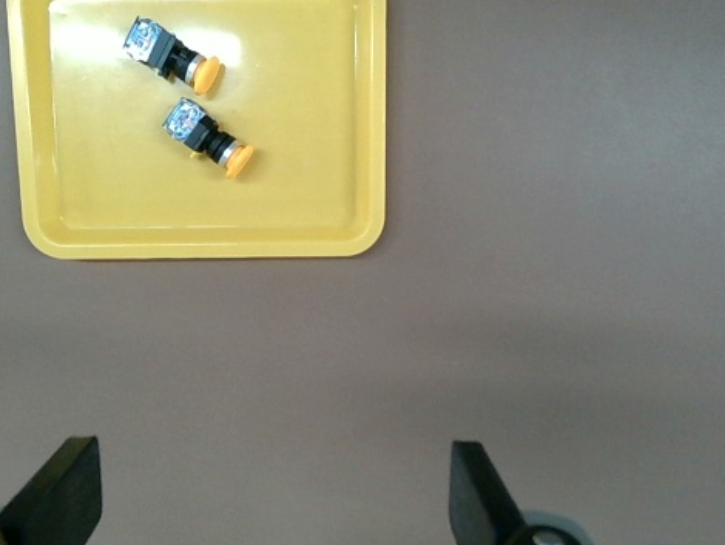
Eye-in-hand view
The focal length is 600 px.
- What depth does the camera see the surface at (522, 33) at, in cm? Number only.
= 55
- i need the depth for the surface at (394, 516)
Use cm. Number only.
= 63
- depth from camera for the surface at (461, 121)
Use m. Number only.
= 0.56
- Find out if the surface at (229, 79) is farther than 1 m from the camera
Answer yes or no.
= No.
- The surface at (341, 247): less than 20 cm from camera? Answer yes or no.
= No.
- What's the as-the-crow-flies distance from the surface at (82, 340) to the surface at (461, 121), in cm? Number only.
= 42
